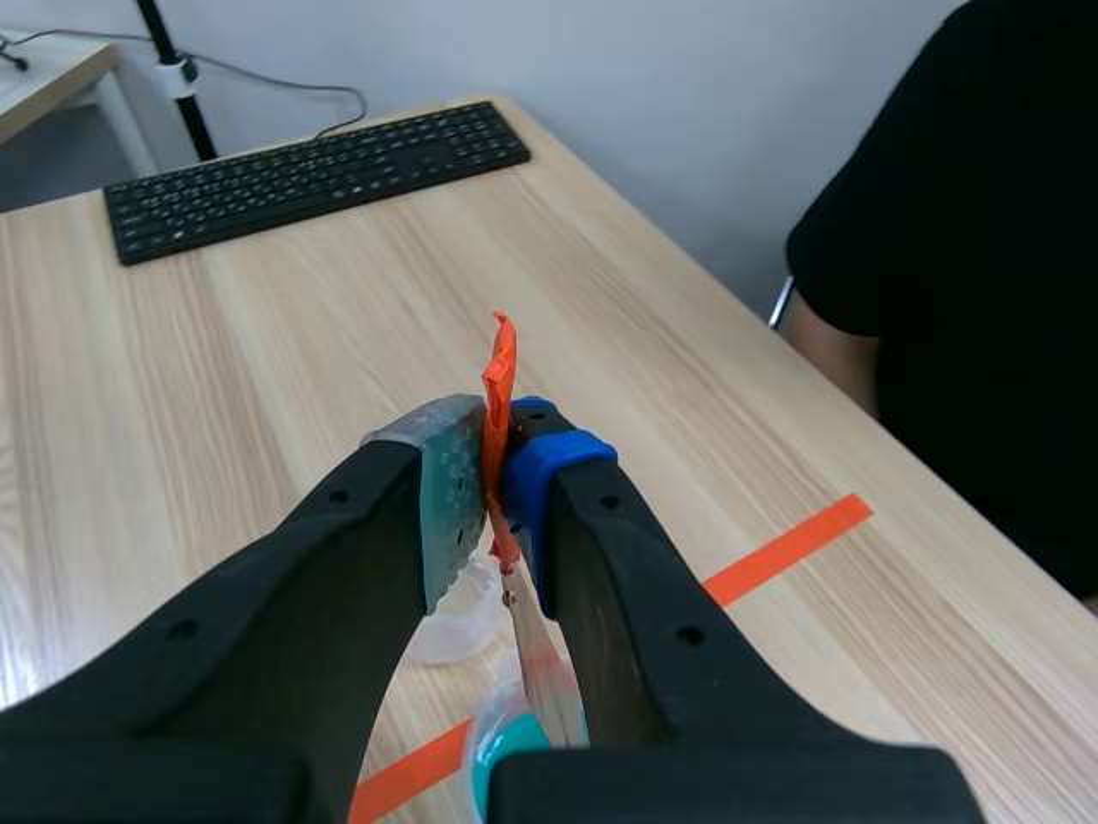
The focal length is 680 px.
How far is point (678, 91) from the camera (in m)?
0.800
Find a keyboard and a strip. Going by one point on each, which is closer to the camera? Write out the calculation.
Keyboard: pixel (307, 170), depth ≈ 69.5 cm
Strip: pixel (788, 548), depth ≈ 45.0 cm
Compare the depths: 45.0 < 69.5
Closer to the camera: strip
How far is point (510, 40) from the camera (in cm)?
79.0
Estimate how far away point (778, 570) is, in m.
0.440
